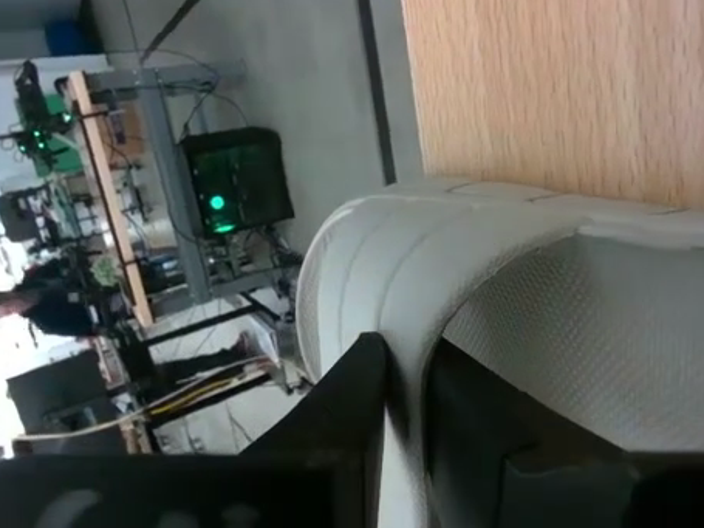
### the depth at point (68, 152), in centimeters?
295.8 cm

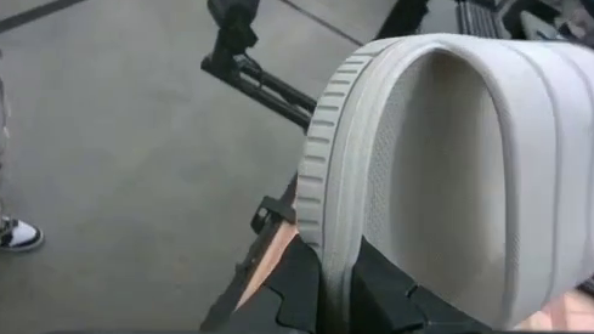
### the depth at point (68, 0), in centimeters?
218.6 cm

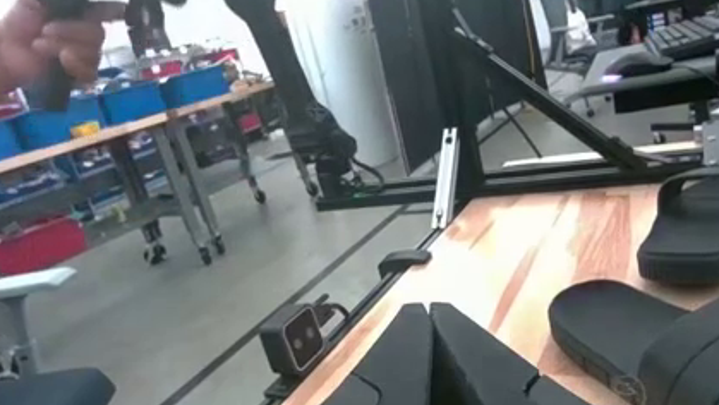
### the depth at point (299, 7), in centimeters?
401.2 cm

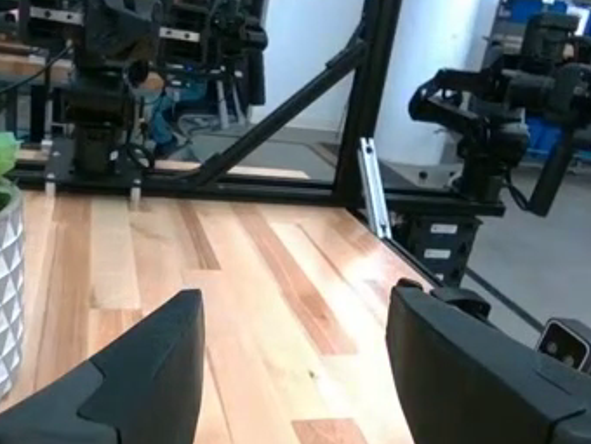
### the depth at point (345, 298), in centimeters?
56.9 cm

